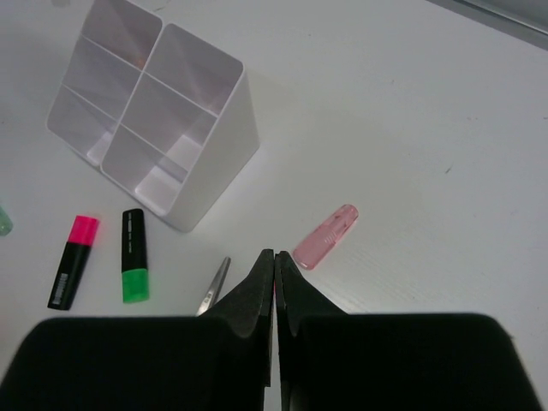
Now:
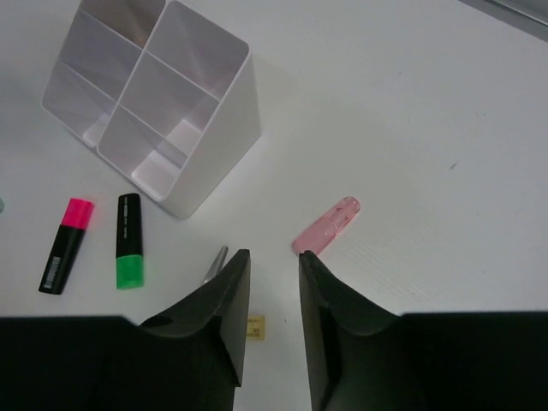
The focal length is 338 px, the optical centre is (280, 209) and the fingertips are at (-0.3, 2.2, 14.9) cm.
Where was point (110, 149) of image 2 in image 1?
[114, 167]
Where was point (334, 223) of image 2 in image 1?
[333, 231]
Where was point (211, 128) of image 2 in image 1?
[210, 142]
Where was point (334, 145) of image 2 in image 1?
[331, 155]
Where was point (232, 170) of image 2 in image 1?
[232, 182]
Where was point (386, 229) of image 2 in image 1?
[384, 235]
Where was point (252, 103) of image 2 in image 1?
[248, 117]
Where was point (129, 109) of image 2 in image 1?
[130, 127]
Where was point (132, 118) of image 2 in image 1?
[133, 136]
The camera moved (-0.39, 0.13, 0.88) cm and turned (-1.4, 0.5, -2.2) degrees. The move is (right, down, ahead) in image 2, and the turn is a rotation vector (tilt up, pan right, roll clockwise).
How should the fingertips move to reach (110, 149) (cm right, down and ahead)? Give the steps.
Same point in image 1: (114, 167)
Lens distortion: small
Corrected for the turn = (114, 167) rotated by (1.4, -0.5, 2.2) degrees = (112, 152)
Shift in y = 152 - 149 = 3 px, too small to triangulate
Estimated depth ≈ 33.9 cm
Right of the camera ≈ -17.2 cm
Down from the camera ≈ -6.1 cm
From the fingertips = (right, down, depth) - fingertips = (-17.2, -6.1, 33.9) - (-0.3, 2.2, 14.9) = (-16.9, -8.3, 19.0) cm
Is that point where the fingertips would close? no
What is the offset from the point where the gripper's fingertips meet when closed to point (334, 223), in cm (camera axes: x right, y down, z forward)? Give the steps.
Same point in image 1: (333, 231)
Lens distortion: small
Corrected for the turn = (333, 231) rotated by (1.4, -0.5, 2.2) degrees = (329, 225)
Shift in x = 329 - 334 = -5 px, too small to triangulate
Estimated depth ≈ 34.9 cm
Right of the camera = (x - centre x) × depth / focal length = (334 - 280) × 34.9 / 338 = 5.6 cm
Down from the camera = (y - centre y) × depth / focal length = (223 - 209) × 34.9 / 338 = 1.4 cm
From the fingertips = (right, down, depth) - fingertips = (5.6, 1.4, 34.9) - (-0.3, 2.2, 14.9) = (5.9, -0.8, 20.0) cm
Is that point where the fingertips would close? no
